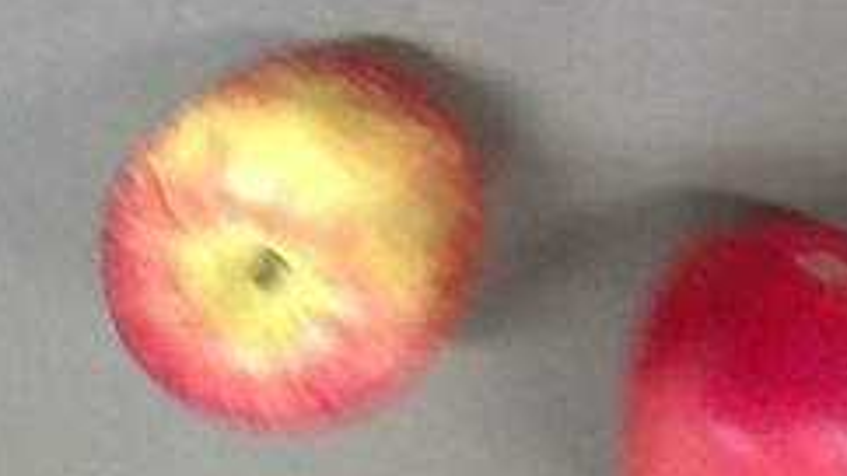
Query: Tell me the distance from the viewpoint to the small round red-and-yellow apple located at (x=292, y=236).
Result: About 25.1 cm.
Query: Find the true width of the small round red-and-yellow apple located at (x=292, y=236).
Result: 7.7 cm wide.
